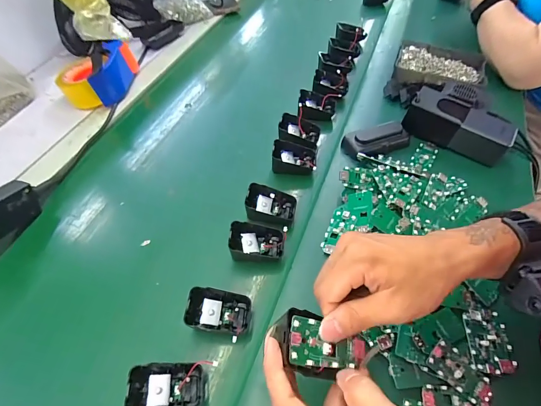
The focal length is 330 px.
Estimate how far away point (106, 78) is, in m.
0.608
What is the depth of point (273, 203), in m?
0.435
